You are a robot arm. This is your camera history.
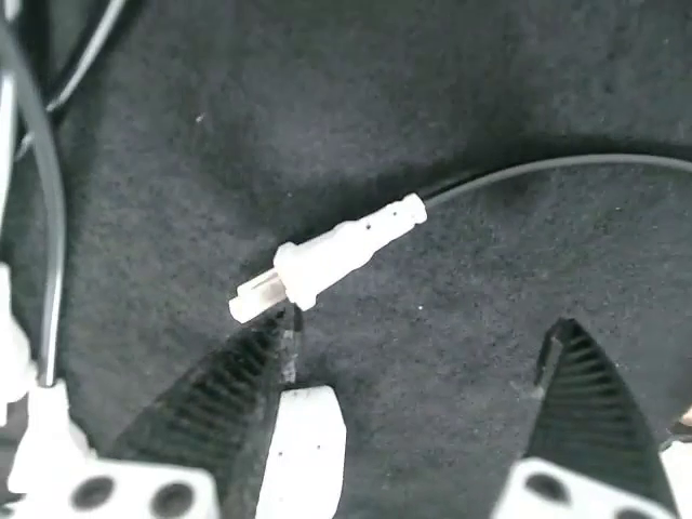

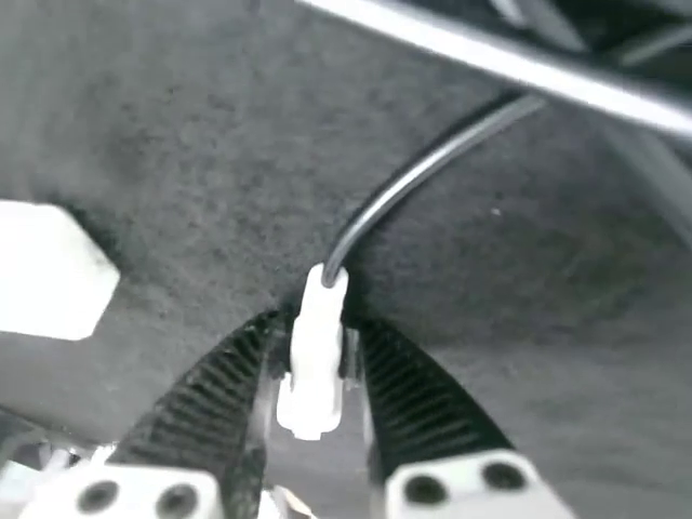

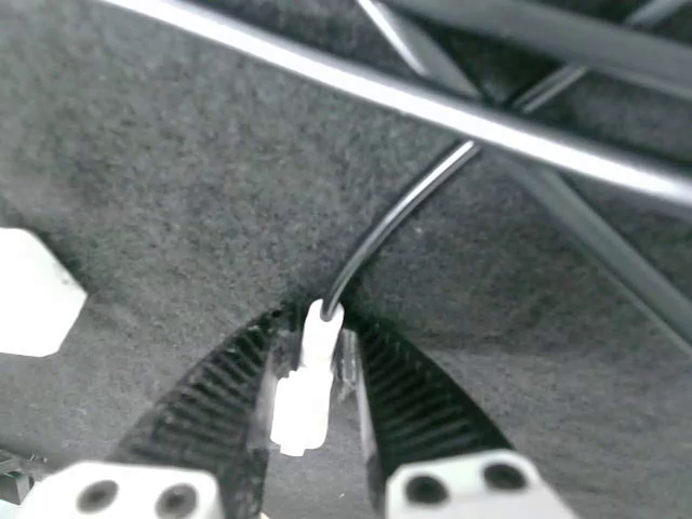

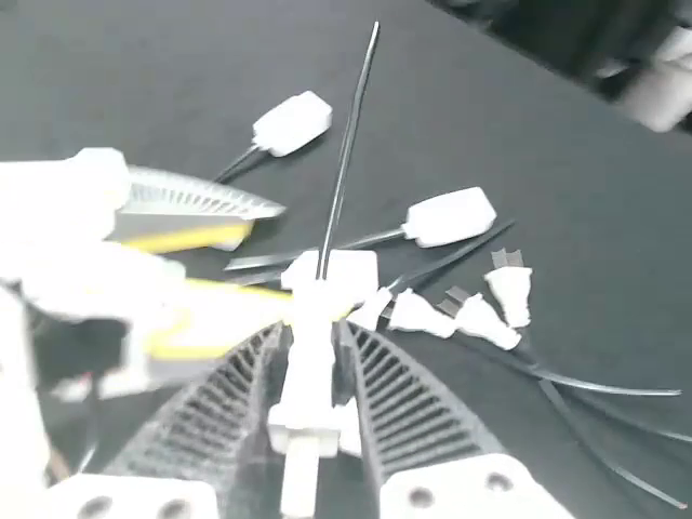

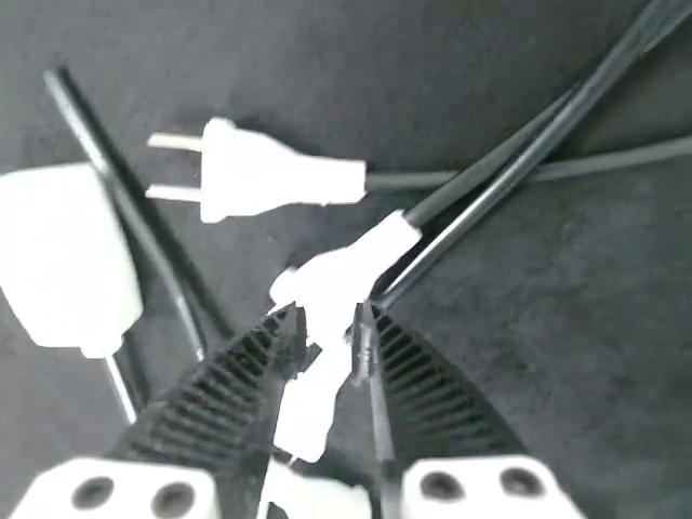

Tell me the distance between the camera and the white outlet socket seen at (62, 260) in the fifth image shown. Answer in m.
0.135 m

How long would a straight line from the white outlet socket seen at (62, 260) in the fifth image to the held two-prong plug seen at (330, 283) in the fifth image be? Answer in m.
0.074 m

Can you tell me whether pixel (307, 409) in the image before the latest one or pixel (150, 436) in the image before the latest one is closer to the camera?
Pixel (150, 436) in the image before the latest one

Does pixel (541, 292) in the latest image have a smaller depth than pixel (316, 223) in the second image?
No

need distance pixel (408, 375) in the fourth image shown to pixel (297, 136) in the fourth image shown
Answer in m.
0.291 m

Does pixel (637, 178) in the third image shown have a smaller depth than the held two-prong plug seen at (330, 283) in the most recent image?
Yes

